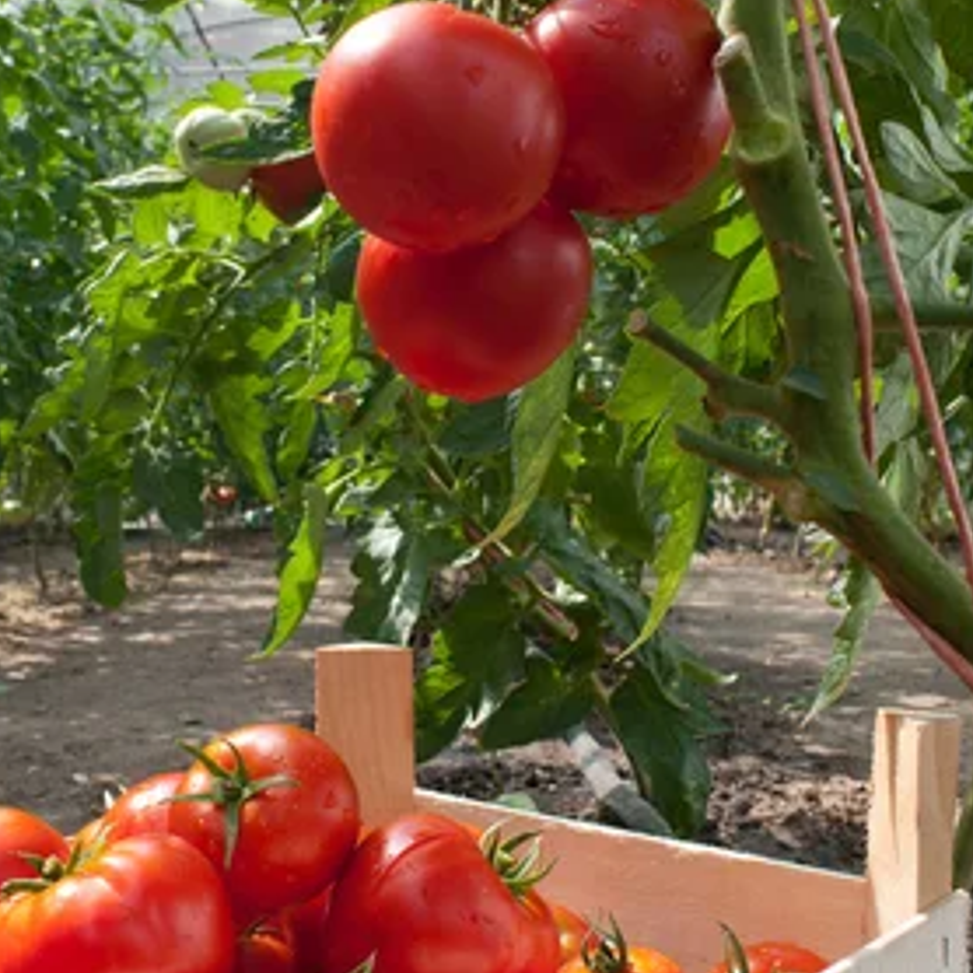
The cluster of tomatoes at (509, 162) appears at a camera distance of 56 cm.
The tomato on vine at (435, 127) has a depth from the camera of 55 cm.
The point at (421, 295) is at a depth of 59 cm.
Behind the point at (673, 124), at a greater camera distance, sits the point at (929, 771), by 40 cm.
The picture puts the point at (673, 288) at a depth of 73 cm.
